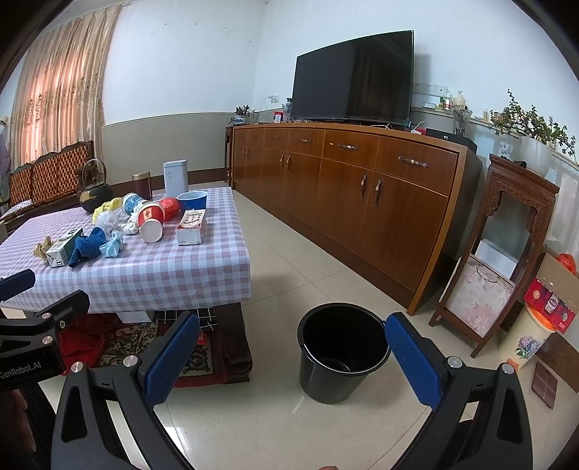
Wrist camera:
Input: How much further away from here is the point at (x=347, y=214) than the point at (x=435, y=242) (metres)?
Output: 0.386 m
Input: depth from camera for the point at (x=118, y=295)
Report lengths in metres.
Output: 0.319 m
Input: If I'm looking through this camera, how far away is the point at (x=179, y=196) (metres)?
Output: 0.525 m
Input: How far are the point at (x=118, y=295) and the point at (x=408, y=141) from each other (metres)?
Output: 1.048 m
